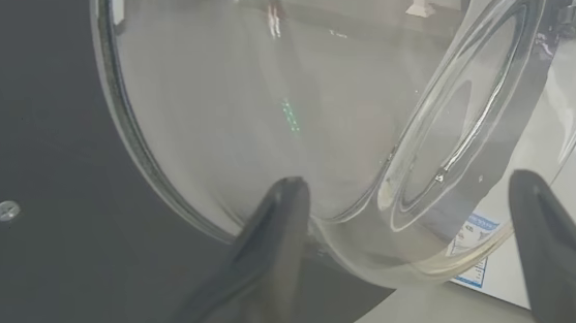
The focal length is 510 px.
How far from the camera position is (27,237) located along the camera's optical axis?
7.27 inches

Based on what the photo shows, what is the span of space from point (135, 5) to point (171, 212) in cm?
7.5

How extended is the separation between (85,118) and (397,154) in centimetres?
10.6

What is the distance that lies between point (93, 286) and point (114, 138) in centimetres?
5.9

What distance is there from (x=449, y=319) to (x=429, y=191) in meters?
0.491

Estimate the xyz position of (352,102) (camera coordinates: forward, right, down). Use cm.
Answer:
(19.1, 2.4, -2.2)

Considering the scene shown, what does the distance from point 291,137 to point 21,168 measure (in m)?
0.081

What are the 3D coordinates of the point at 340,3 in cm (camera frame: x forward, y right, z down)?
(17.7, 1.8, -5.6)

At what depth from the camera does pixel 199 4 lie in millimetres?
166

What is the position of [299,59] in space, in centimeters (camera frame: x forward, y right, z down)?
(18.2, 0.4, -3.6)

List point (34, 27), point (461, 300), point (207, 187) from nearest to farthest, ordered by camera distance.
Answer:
point (34, 27) → point (207, 187) → point (461, 300)

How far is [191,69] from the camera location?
17.5 centimetres

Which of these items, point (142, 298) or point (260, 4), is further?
point (142, 298)

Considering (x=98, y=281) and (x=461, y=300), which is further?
(x=461, y=300)

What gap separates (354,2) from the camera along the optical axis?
17.8cm

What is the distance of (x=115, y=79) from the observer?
16.7 centimetres

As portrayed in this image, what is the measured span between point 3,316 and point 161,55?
10.3 centimetres

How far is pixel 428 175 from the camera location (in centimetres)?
20.3

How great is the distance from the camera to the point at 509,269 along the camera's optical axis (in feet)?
1.939

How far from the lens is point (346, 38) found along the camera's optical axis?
0.183m

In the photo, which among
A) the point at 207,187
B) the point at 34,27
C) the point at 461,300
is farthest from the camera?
the point at 461,300

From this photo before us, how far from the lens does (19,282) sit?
19.3cm
